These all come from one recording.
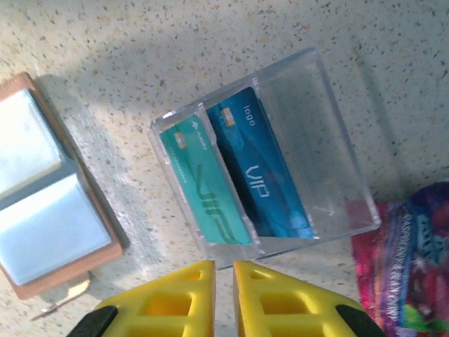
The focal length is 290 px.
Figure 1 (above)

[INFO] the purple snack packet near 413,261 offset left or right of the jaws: 11.8cm right.
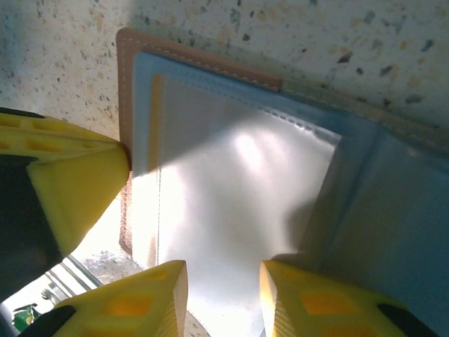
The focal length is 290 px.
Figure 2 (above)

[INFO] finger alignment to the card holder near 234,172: 0.3cm right; 3.3cm up.
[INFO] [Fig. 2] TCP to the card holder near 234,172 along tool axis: 0.8cm.
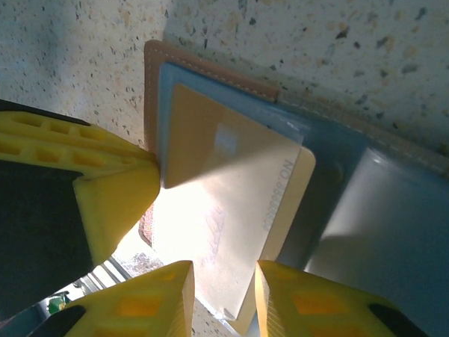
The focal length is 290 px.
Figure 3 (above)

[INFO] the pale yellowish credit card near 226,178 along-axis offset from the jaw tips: 1.4cm.
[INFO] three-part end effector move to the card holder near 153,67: 2.8cm left; 5.6cm up; 5.2cm forward.
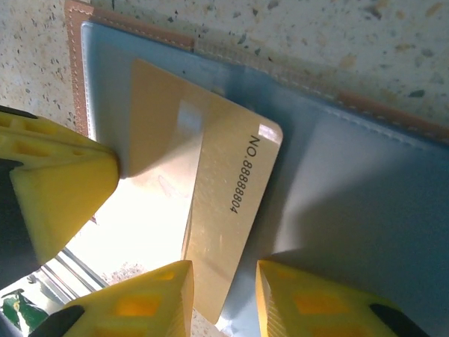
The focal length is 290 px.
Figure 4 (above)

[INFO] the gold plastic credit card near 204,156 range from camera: 8.5cm.
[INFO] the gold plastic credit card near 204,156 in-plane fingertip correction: 0.6cm left; 3.7cm up.
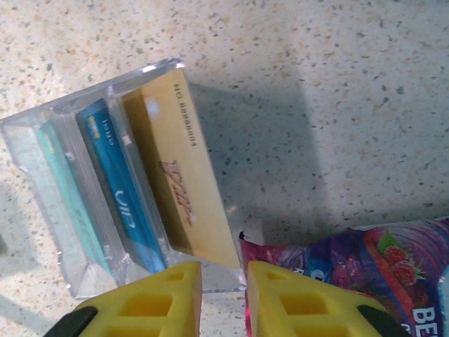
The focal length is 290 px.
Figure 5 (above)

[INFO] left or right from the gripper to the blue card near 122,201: Left.
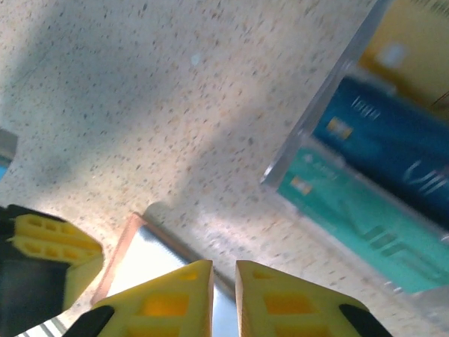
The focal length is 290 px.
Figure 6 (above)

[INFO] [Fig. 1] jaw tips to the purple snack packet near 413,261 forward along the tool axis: 6.7cm.
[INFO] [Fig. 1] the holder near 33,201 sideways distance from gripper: 14.8cm left.
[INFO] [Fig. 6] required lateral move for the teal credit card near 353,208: Right.
